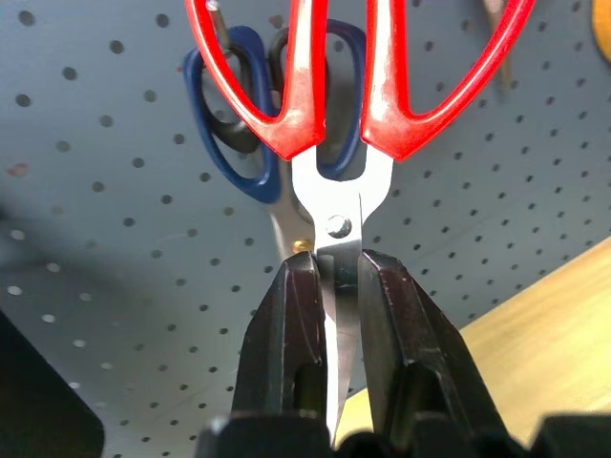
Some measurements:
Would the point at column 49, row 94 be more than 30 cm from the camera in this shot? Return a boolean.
False
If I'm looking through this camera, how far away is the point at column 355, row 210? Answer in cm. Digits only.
10.1
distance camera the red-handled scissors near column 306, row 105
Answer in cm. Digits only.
9.5
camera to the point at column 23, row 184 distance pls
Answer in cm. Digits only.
18.4
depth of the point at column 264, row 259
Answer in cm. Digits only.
23.9
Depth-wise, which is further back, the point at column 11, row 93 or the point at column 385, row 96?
point at column 11, row 93
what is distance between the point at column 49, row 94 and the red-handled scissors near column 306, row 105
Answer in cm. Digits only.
14.4
